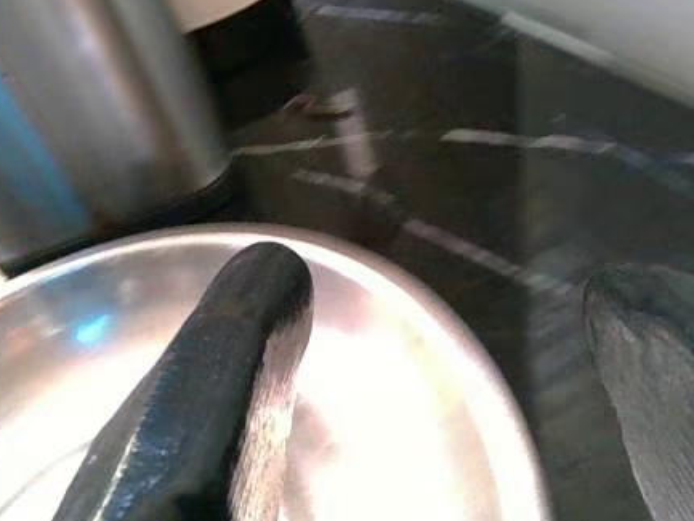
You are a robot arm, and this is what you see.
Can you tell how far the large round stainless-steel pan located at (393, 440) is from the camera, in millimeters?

153 millimetres.

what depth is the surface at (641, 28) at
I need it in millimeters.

306 millimetres.

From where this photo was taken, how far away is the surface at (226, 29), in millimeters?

354 millimetres.

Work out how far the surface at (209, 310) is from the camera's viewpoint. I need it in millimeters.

78 millimetres.

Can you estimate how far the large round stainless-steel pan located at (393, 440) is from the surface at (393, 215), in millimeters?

102 millimetres.

